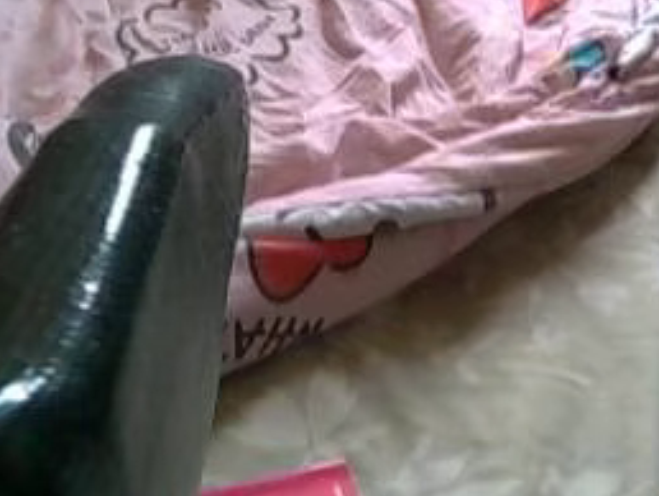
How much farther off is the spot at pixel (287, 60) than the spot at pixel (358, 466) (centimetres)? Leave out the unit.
22.6
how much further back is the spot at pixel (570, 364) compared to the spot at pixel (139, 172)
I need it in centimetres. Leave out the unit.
49.7
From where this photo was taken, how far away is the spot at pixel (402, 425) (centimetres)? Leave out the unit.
54.1
